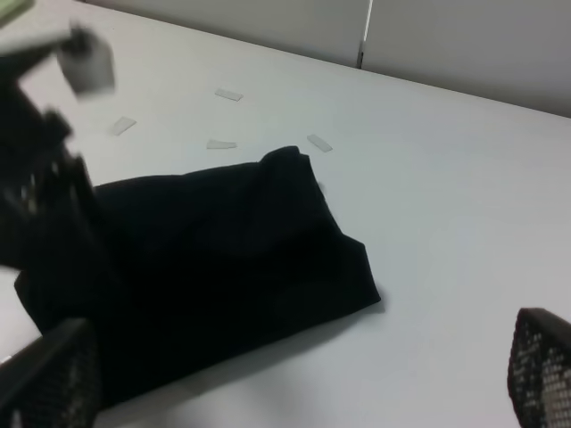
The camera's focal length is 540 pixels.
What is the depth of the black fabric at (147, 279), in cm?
43.1
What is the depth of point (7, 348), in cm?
39.4
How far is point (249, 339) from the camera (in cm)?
39.4
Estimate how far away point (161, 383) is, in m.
0.38
